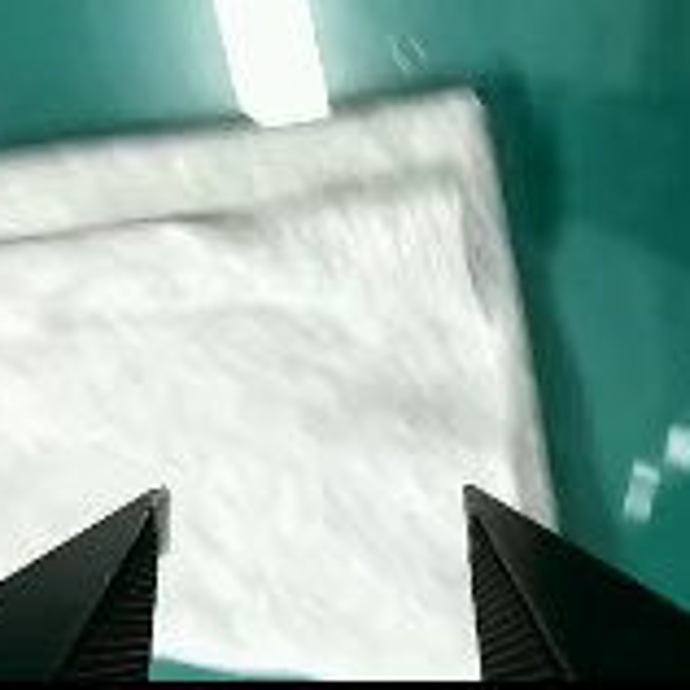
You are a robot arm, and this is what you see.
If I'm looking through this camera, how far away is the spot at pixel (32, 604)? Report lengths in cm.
~11.6 centimeters
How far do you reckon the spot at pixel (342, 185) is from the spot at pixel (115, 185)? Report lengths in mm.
~60 millimeters
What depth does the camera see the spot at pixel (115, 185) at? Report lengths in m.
~0.253 meters
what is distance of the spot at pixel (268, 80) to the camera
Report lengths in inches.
~9.2 inches
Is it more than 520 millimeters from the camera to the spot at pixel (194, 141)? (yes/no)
no
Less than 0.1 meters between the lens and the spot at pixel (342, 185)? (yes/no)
no
